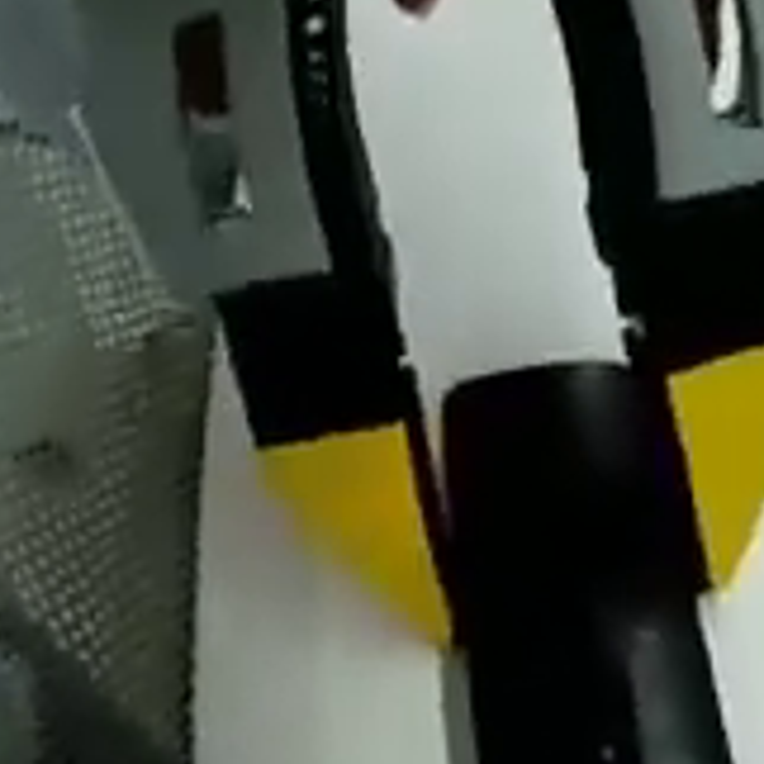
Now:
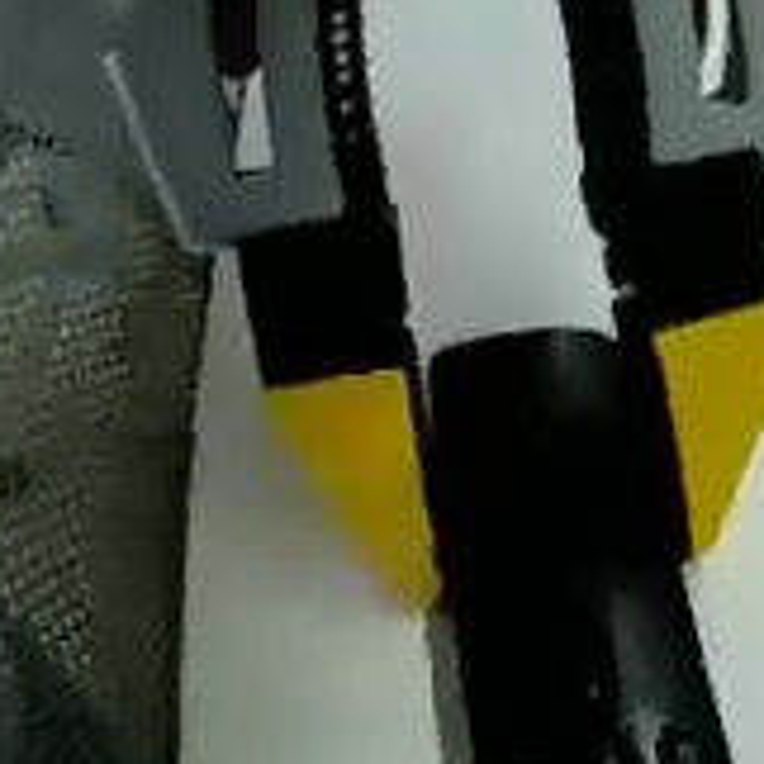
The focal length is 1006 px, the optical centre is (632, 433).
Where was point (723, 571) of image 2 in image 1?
[741, 603]
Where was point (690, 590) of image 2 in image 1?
[707, 626]
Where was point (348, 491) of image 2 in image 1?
[348, 540]
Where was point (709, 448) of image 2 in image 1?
[724, 489]
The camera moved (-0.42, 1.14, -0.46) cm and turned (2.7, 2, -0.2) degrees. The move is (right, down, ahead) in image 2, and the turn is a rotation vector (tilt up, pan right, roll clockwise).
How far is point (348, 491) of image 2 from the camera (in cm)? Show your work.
Same point in image 1: (348, 540)
Lens distortion: too large to triangulate
Depth ~ 15.4 cm
